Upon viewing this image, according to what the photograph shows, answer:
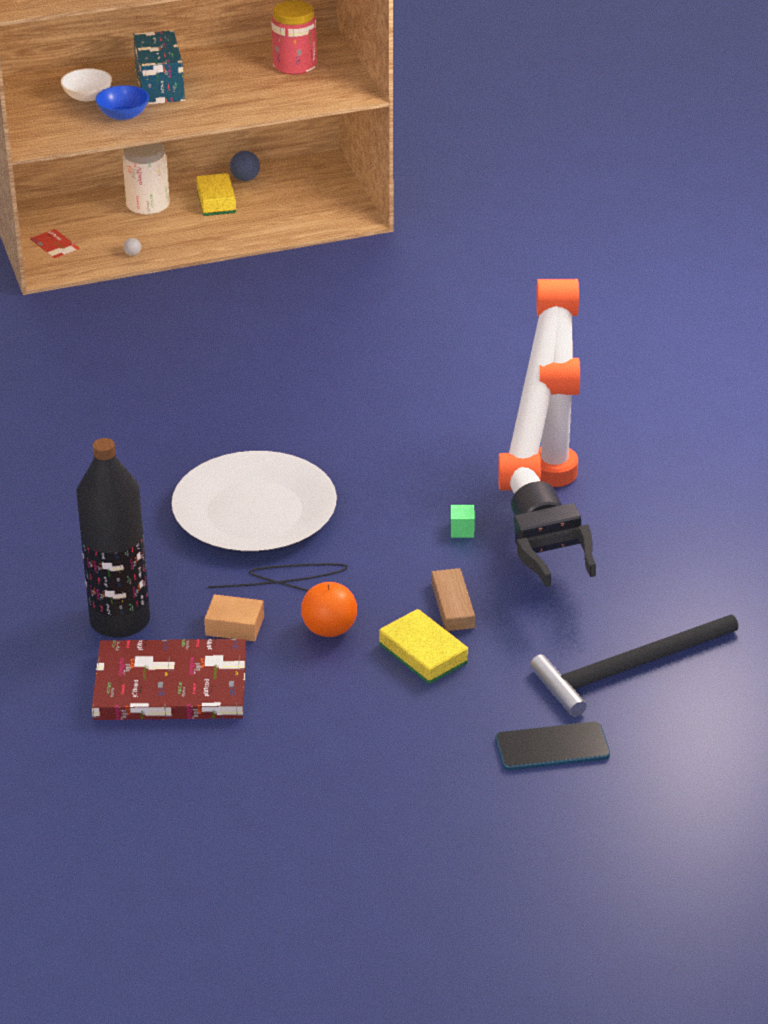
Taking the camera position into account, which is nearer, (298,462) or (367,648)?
(367,648)

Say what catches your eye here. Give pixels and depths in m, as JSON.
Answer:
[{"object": "book", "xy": [170, 679], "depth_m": 3.333}, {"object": "phone", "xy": [552, 745], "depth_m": 3.245}]

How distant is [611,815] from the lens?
315.0 cm

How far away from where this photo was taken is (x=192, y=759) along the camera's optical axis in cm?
323.8

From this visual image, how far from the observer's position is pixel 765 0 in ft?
16.66

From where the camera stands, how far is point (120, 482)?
330.0 cm

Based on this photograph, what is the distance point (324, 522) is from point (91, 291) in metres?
0.81

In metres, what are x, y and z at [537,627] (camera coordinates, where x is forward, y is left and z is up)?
(3.454, -0.222, -0.167)

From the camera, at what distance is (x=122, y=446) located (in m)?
3.81

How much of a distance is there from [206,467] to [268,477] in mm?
98

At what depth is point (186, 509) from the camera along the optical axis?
11.987ft

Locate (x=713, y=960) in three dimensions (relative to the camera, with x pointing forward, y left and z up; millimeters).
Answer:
(2950, -406, -553)

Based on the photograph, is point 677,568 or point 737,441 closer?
point 677,568

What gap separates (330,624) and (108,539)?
1.105 feet

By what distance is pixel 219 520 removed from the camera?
3.65 metres

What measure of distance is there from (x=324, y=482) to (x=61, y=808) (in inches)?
30.17

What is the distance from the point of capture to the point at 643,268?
13.873 feet

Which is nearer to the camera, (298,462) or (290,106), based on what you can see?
(298,462)
